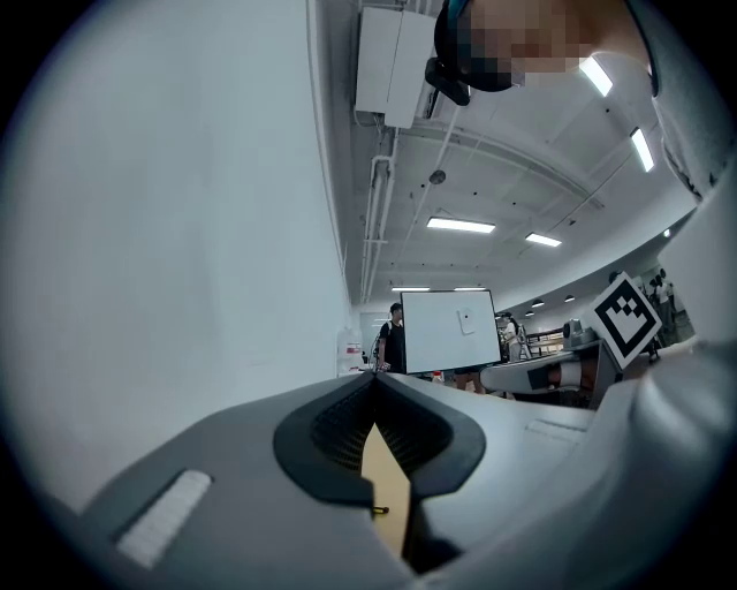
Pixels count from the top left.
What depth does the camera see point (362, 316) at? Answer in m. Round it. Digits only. 4.7
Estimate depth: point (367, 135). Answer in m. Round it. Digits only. 1.7
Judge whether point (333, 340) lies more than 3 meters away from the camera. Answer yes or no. no
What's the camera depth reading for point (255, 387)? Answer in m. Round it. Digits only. 0.3
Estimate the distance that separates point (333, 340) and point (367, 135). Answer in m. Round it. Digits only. 2.4
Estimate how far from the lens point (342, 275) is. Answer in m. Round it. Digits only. 2.4
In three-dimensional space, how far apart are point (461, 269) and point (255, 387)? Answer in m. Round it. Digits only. 5.9
